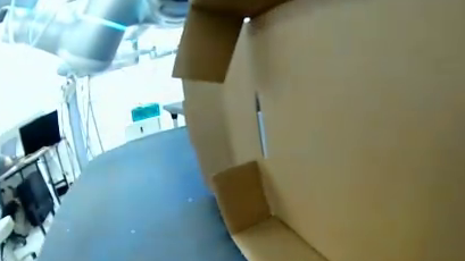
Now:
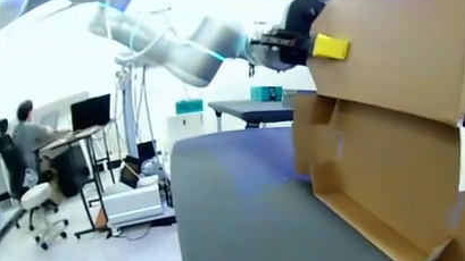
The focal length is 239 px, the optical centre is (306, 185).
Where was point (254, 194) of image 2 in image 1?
[125, 241]
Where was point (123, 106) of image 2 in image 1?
[69, 121]
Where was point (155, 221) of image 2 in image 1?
hidden
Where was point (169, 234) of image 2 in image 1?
hidden
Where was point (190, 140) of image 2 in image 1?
[110, 150]
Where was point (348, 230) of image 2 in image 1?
out of view
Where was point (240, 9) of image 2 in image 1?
hidden
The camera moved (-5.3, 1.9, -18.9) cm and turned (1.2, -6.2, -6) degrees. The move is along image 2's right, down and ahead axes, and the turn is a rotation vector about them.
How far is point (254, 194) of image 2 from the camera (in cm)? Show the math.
Same point in image 1: (125, 241)
Lens distortion: too large to triangulate
Depth by eye ≈ 34.7 cm
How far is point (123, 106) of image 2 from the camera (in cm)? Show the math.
Same point in image 1: (69, 121)
Lens distortion: too large to triangulate
Depth by eye ≈ 124.1 cm
